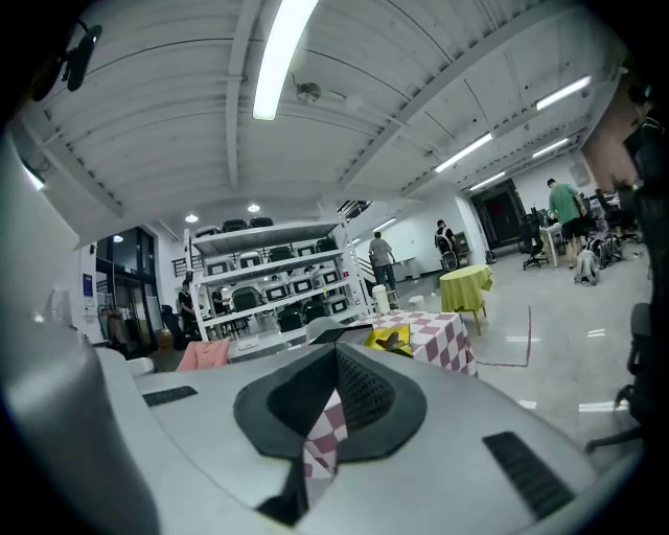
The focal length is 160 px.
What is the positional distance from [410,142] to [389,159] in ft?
1.670

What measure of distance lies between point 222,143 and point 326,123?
1.299 meters

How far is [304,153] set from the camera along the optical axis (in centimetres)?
200.8

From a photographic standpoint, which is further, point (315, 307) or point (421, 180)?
point (421, 180)

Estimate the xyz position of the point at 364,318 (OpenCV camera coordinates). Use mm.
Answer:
(198, 372, 1092)

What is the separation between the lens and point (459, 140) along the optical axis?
2.120 meters

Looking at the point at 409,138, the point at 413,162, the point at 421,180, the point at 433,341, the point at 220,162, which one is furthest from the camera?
the point at 421,180

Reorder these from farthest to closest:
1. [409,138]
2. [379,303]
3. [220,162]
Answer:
[409,138] > [220,162] > [379,303]

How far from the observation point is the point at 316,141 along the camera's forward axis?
1.842 meters

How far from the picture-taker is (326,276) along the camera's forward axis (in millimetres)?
2138

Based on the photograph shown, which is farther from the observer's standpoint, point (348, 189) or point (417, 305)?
point (348, 189)

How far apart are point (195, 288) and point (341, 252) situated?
1770 mm

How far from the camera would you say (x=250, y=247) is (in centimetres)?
208.3

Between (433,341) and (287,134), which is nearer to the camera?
(433,341)

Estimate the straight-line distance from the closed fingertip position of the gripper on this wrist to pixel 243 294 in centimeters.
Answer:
186.7

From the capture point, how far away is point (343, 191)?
305.2 cm

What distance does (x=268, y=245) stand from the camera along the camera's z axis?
2.254 metres

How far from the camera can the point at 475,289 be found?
4.475 ft

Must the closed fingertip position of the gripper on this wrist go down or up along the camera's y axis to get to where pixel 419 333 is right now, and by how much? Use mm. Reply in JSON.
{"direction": "down", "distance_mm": 236}

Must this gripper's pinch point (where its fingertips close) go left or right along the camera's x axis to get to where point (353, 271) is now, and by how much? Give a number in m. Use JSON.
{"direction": "right", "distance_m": 0.271}

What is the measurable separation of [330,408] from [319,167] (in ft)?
9.709

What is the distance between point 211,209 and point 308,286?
2.082 m

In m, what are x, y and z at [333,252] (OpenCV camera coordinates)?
(-0.037, -0.188, 2.087)

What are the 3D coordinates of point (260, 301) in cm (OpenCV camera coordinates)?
(-90.8, 41.9, 175.5)

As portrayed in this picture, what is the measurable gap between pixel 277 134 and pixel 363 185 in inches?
91.31

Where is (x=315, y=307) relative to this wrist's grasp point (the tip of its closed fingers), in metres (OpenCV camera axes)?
(-0.275, 0.486, 1.898)

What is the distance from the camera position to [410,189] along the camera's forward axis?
3842 mm
